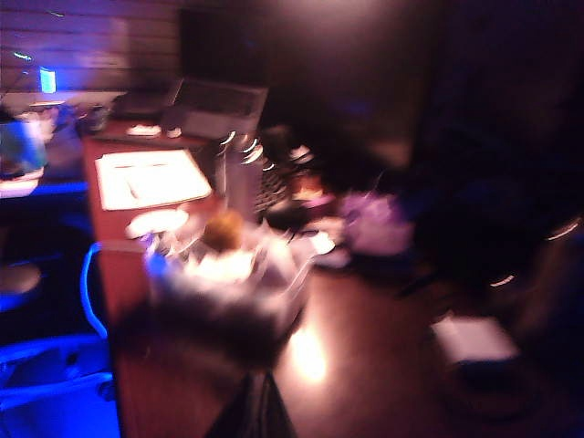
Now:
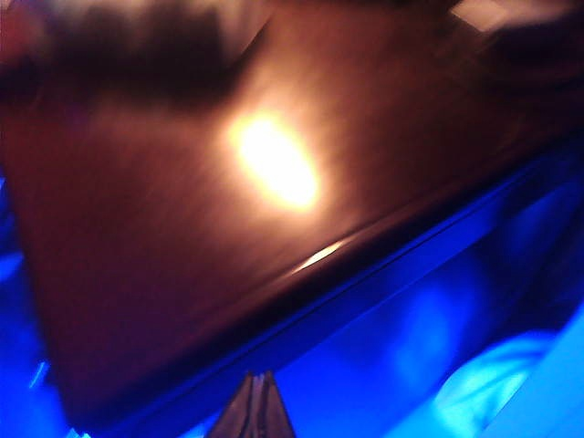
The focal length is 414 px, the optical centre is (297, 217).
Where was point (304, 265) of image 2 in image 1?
out of view
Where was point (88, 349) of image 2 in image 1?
out of view
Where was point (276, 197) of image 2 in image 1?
out of view
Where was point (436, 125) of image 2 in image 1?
out of view
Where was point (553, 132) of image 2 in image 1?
out of view
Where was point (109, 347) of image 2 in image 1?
out of view
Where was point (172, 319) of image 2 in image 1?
out of view
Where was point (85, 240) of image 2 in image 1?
out of view
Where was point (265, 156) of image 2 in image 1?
out of view
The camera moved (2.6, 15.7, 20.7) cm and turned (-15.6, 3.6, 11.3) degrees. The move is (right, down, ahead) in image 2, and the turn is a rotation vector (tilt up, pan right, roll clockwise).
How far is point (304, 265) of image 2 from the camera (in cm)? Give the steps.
Match in image 1: out of view, so can't triangulate
Estimated depth ≈ 21.9 cm
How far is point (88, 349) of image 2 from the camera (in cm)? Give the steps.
Match in image 1: out of view, so can't triangulate
Estimated depth ≈ 18.6 cm
